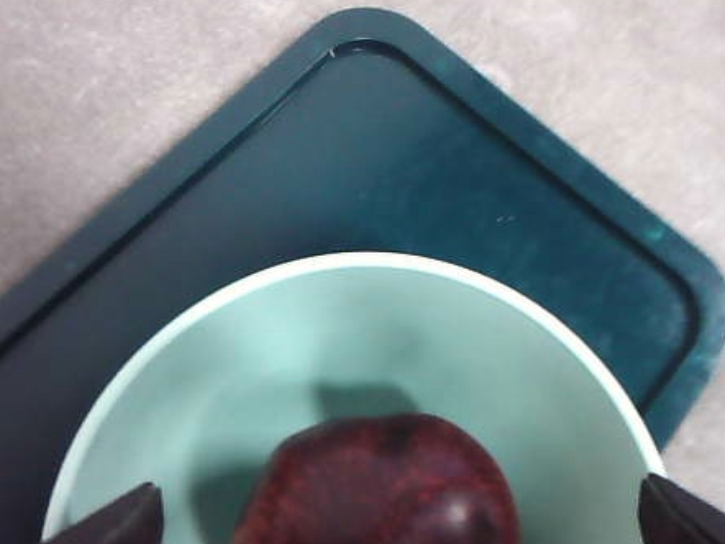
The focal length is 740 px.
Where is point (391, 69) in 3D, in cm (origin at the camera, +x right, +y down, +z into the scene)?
(0.9, -6.5, 24.6)

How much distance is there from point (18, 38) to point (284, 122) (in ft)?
0.276

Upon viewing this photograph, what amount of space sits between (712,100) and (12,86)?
227 mm

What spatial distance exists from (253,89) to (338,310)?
0.093 meters

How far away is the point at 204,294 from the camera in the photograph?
21.3cm

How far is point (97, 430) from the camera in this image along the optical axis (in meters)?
0.148

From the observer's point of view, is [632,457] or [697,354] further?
[697,354]

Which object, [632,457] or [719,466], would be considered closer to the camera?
[632,457]

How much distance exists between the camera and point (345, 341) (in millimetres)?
186

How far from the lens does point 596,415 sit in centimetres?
15.8

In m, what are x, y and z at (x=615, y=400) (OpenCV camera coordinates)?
(0.054, 0.027, 0.155)

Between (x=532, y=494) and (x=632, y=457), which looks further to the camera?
(x=532, y=494)

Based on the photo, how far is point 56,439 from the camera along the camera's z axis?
19.5cm

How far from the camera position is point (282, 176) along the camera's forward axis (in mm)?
228

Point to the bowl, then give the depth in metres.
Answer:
[360,321], 0.180 metres

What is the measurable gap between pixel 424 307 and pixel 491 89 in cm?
9.9

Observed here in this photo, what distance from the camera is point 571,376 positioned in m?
0.161

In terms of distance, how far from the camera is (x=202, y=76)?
9.50 inches
